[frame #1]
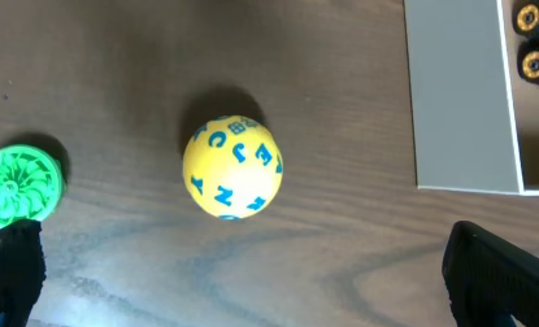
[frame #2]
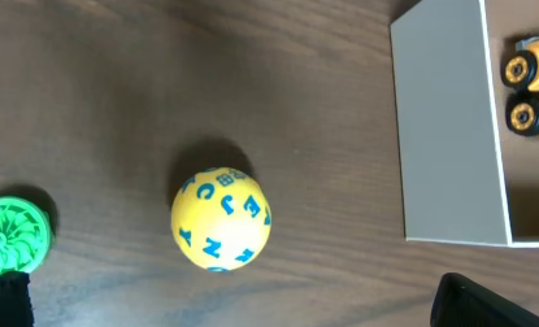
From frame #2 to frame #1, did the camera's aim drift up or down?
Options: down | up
down
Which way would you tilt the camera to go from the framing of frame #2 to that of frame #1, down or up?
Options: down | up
down
